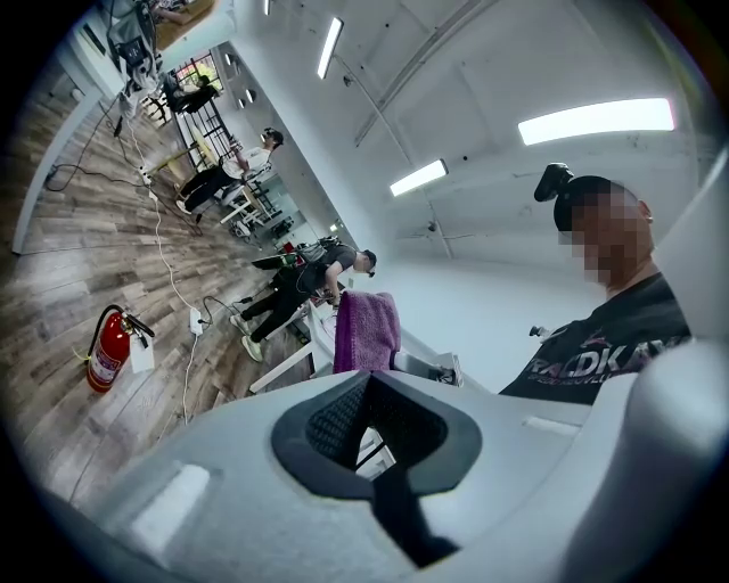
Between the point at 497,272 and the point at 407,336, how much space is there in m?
1.522

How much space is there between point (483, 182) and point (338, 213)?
2703 millimetres

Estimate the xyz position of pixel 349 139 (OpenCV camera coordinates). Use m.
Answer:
(-0.383, -3.260, 3.107)

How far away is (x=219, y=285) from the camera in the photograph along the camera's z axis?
1.586 meters

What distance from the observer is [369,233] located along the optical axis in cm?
387.5

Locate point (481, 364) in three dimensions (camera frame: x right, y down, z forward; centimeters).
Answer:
(98.4, 66.7, 125.3)

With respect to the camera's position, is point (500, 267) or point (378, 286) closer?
point (500, 267)

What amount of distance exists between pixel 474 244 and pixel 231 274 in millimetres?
3575

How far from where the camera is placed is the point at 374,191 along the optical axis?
365.6cm

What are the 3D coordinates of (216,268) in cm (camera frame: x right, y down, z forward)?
(-181.2, -23.5, 170.8)

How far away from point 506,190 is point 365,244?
2.873 m

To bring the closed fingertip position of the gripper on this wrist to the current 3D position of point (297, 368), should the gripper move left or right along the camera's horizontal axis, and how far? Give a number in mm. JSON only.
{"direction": "left", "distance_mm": 961}

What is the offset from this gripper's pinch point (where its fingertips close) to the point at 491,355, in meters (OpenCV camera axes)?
(1.083, 0.546, 1.152)

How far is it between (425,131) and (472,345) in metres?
2.807

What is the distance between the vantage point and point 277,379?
1.563 meters

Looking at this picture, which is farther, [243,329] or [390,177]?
[390,177]

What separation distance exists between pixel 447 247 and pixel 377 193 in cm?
208.7

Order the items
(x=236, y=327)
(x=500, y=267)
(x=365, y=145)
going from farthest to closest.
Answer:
(x=365, y=145) > (x=500, y=267) > (x=236, y=327)

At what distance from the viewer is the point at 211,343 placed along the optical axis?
1.024 meters

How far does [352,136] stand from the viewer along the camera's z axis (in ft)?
10.039

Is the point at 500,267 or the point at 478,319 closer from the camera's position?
the point at 478,319

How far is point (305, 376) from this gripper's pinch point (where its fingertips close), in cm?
260.2

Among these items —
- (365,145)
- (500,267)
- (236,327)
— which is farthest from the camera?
(365,145)

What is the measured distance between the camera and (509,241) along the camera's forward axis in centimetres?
187.7

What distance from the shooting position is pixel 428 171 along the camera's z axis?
69.64 inches

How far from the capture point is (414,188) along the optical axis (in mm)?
2175

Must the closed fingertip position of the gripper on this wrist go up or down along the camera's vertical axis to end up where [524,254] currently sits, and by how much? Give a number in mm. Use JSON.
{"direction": "up", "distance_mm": 482}
